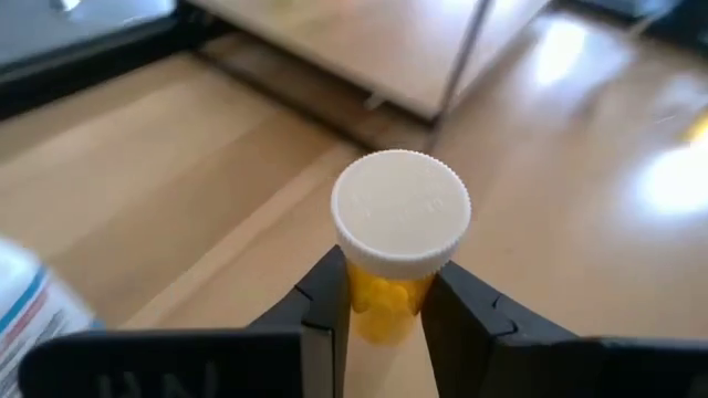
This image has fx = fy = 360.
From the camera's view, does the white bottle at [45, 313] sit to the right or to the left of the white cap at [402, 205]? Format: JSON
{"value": "left"}
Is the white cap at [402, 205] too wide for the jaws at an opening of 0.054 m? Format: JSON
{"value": false}
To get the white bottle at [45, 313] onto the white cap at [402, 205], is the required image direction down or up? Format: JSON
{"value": "up"}
